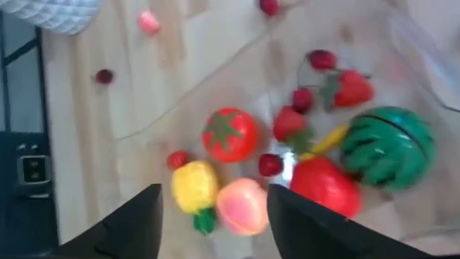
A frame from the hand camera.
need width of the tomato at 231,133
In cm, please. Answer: I'd estimate 5.1 cm.
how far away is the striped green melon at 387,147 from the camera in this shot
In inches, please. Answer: Roughly 7.5 in from the viewpoint.
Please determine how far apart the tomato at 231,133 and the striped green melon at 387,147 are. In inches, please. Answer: It's about 4.7 in.
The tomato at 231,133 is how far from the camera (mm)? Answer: That's 257 mm.
